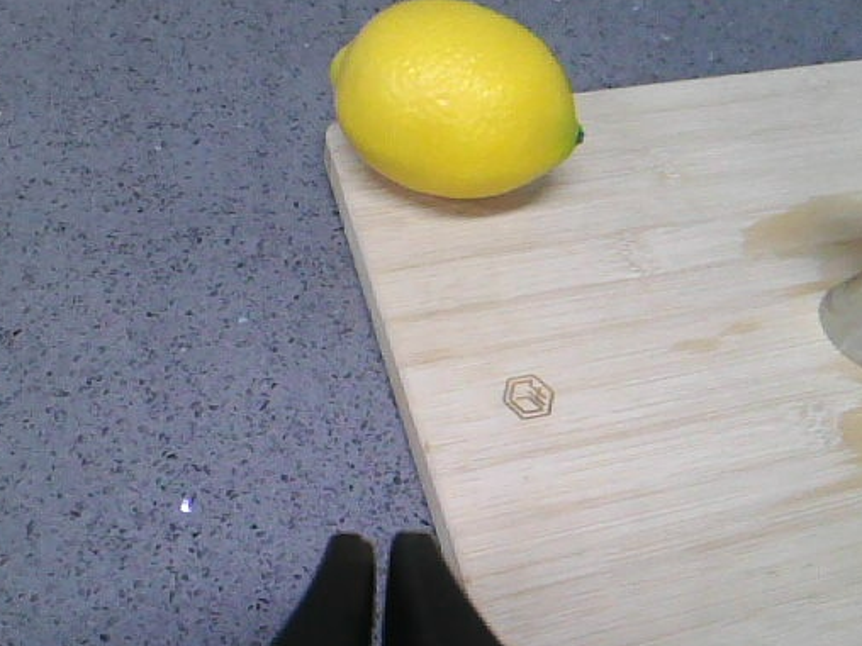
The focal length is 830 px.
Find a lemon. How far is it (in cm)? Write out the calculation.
Position in the image: (455, 100)
Endpoints: (339, 124), (564, 70)
Size in the image = √((564 − 339)² + (124 − 70)²) = 231 px
True size ≈ 7.8 cm
Distance = focal length × true size / size in the image = 830 × 7.8 / 231 = 28.0 cm
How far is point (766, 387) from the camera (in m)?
0.286
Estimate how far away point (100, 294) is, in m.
0.305
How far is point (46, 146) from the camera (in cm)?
34.0
